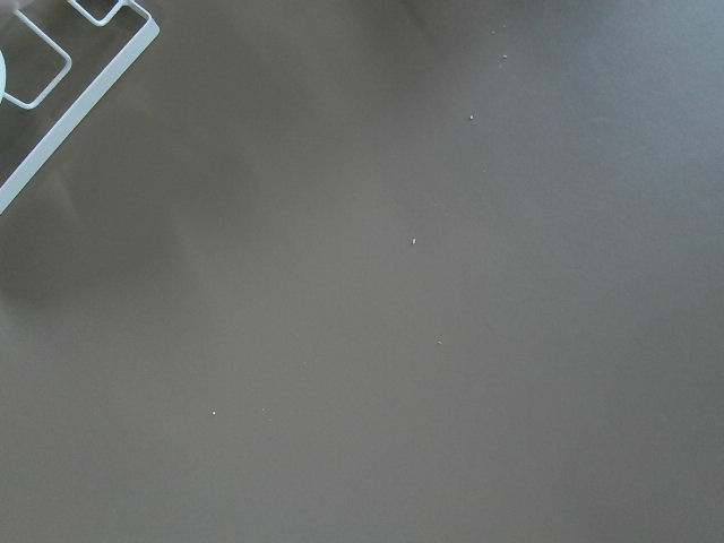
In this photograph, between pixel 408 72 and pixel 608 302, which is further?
pixel 408 72

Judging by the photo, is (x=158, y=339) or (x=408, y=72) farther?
(x=408, y=72)

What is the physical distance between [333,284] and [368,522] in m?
0.142

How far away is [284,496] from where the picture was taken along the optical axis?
0.311 m

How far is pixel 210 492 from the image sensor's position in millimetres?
313

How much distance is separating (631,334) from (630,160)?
11.1 cm

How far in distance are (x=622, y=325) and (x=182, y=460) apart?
279 mm

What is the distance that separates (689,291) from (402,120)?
0.684ft

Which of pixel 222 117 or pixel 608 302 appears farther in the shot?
pixel 222 117

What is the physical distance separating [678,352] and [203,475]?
29.5cm

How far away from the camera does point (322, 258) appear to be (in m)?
0.332

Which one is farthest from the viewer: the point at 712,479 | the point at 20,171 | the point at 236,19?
the point at 236,19

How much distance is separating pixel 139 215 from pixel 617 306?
306 millimetres

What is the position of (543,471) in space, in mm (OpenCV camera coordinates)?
(106, 116, 309)

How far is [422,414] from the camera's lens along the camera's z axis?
12.45 inches

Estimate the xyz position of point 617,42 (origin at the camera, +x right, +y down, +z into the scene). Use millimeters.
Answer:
(169, -154, 348)

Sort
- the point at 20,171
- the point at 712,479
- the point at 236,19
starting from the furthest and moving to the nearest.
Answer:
the point at 236,19, the point at 20,171, the point at 712,479

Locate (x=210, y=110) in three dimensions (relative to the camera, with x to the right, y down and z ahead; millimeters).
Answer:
(-101, -109, 349)

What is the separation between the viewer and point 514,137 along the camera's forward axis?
1.117ft

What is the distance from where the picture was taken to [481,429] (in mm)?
314

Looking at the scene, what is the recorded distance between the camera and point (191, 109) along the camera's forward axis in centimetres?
35.0

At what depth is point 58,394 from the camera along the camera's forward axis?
0.324m

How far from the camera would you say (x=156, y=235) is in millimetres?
337
